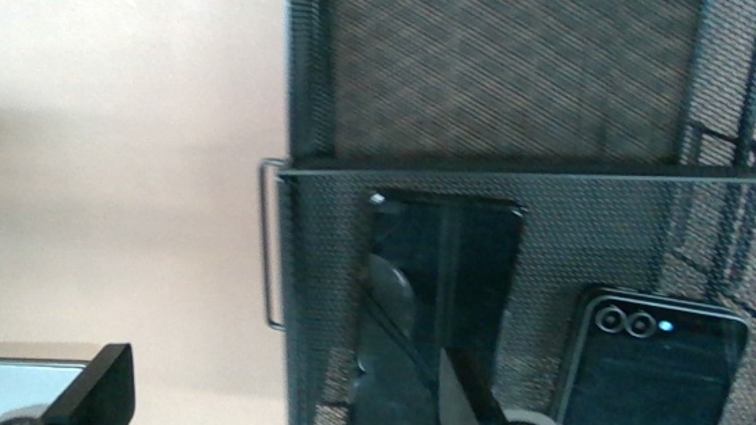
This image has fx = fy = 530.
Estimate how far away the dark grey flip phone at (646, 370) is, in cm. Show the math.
Actual size ≈ 7.4 cm
Endpoints: (567, 350), (729, 392)
Size in pixels = √((729 − 567)² + (392 − 350)²) = 167 px
Distance = focal length × actual size / size in pixels = 530 × 7.4 / 167 = 23.5 cm
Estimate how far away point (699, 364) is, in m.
0.24
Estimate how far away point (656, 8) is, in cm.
33.0
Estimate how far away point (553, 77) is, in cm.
34.9
